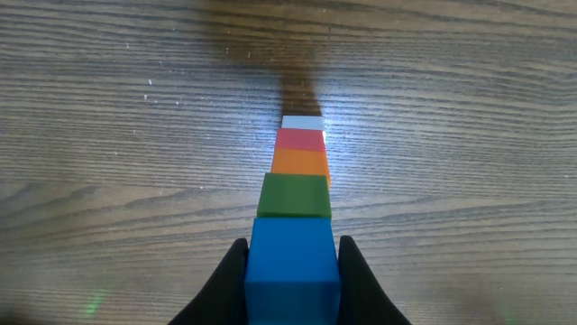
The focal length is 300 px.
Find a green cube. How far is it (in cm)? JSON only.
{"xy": [295, 193], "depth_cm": 10.6}
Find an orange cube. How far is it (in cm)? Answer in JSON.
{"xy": [293, 161], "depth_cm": 13.7}
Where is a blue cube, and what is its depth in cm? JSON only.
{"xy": [293, 279], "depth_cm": 7.6}
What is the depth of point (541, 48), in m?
0.169
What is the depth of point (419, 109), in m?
0.188
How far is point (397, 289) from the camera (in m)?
0.266
